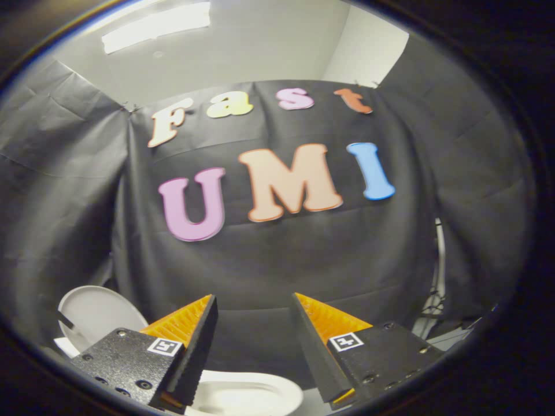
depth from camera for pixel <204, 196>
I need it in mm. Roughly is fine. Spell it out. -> Six hundred fifty-nine millimetres.
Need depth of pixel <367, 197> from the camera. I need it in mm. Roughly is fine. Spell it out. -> Six hundred seventy-nine millimetres.
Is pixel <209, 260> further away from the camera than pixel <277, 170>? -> No.
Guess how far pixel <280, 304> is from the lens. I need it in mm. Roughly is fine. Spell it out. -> Five hundred fifty-four millimetres.
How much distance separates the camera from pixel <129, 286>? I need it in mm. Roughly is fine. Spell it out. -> Five hundred millimetres.
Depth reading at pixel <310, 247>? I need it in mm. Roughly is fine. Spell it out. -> Six hundred eighteen millimetres.
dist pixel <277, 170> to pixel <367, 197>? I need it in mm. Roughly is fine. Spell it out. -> Three hundred seventy-three millimetres.
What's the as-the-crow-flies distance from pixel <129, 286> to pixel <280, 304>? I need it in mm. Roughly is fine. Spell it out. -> Six hundred millimetres.
